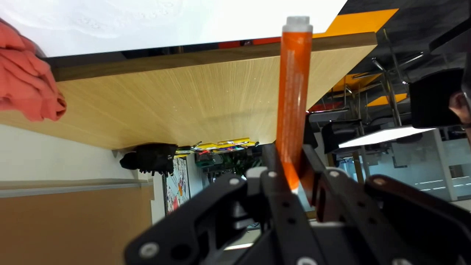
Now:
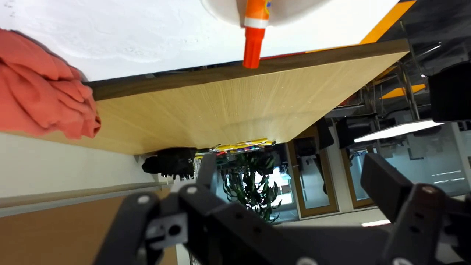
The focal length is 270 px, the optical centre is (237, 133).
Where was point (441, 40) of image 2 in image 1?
[422, 50]
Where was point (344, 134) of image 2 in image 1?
[329, 139]
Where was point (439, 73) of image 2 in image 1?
[419, 80]
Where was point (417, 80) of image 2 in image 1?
[400, 89]
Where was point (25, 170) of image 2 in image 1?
out of view
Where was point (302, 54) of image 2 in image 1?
[272, 43]
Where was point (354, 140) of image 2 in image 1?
[339, 145]
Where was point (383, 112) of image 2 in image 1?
[368, 119]
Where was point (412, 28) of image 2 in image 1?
[395, 36]
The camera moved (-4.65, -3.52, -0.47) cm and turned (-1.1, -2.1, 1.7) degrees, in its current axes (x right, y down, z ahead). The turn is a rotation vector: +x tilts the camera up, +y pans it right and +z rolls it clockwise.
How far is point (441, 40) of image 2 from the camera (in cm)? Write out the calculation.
Same point in image 1: (422, 50)
Lens distortion: small
With the camera's turn undone = (422, 50) rotated by (1.1, 2.1, -1.7) degrees = (435, 36)
Parallax in x = 435 - 441 = -6 px, too small to triangulate
Estimated depth ≈ 257.5 cm
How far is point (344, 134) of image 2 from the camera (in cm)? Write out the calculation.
Same point in image 1: (329, 139)
Lens distortion: small
With the camera's turn undone = (329, 139) rotated by (1.1, 2.1, -1.7) degrees = (340, 131)
Parallax in x = 340 - 344 = -4 px, too small to triangulate
Estimated depth ≈ 379.8 cm
